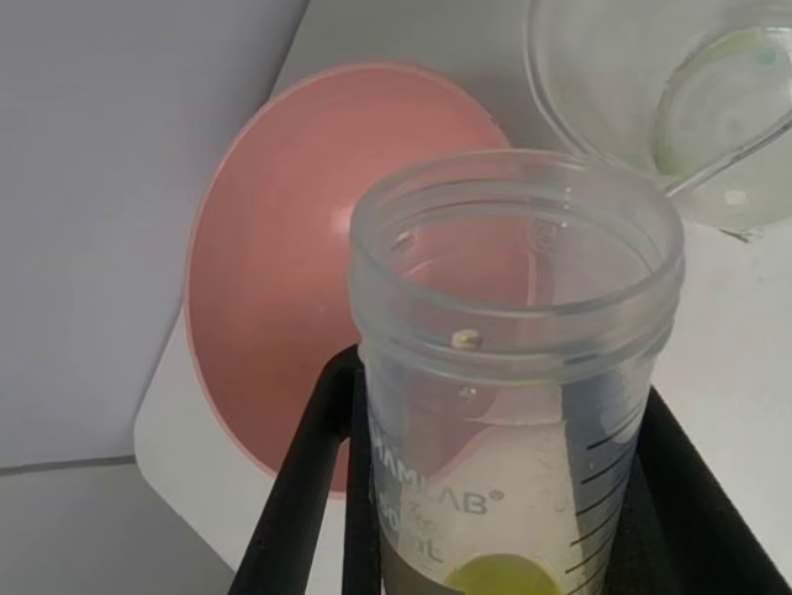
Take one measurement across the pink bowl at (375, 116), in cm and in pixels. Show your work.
Actual size ≈ 14.1 cm
Edges: (201, 383), (422, 69)
Size in pixels = √((422 - 201)² + (383 - 69)²) = 384 px
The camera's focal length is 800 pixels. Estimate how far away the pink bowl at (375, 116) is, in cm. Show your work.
Distance = focal length · actual size / size in pixels = 800 · 14.1 / 384 = 29.4 cm
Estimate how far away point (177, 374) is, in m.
0.424
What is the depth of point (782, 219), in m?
0.275
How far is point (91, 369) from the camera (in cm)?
39.7
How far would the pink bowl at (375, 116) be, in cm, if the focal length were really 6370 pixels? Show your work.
Distance = focal length · actual size / size in pixels = 6370 · 14.1 / 384 = 233.9 cm
